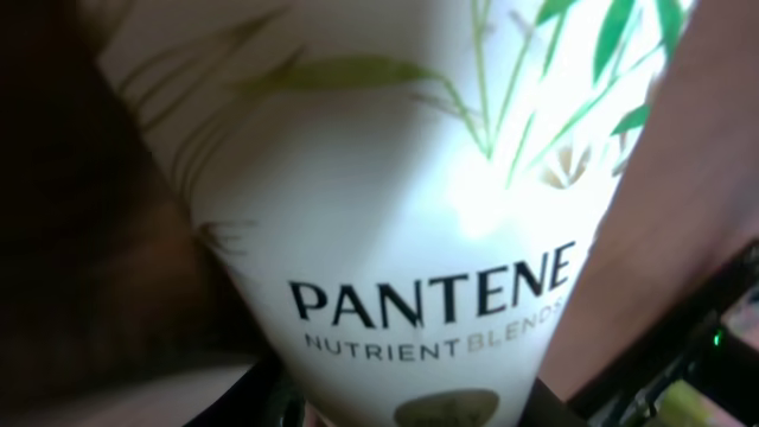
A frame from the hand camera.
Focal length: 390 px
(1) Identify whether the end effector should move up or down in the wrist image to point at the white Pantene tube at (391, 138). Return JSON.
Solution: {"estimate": "up"}
